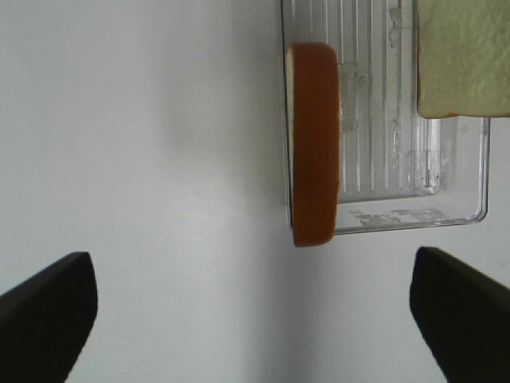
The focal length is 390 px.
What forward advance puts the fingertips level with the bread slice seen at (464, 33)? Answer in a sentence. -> Only counting the approach direction, the bread slice seen at (464, 33) is forward of the fingertip plane by 13.2 cm.
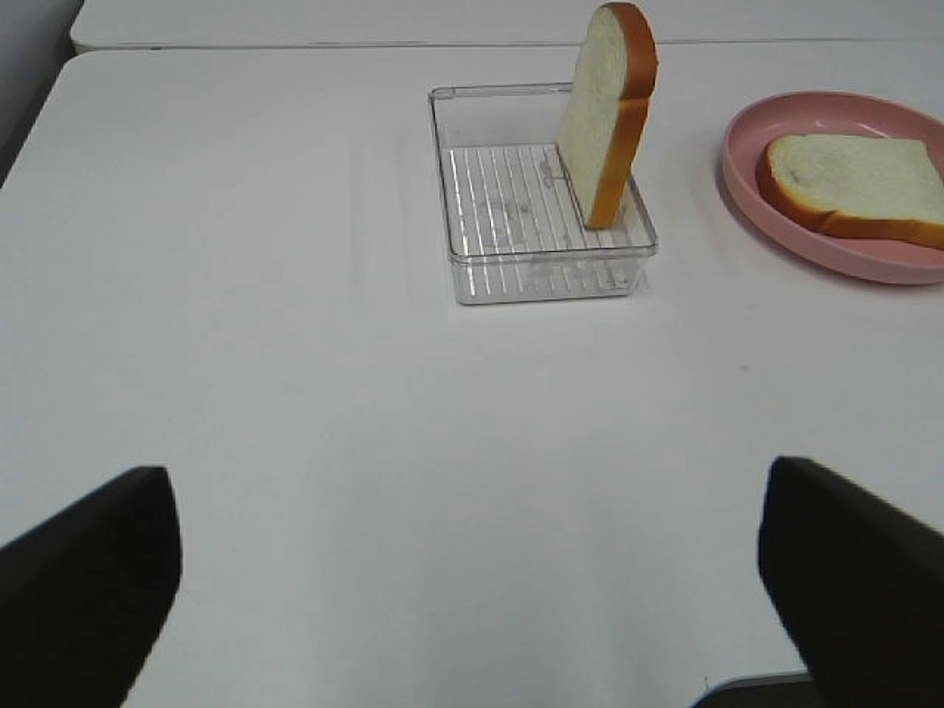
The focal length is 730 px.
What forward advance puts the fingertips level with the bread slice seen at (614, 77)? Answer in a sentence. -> Only counting the approach direction, the bread slice seen at (614, 77) is forward of the fingertip plane by 38.4 cm.
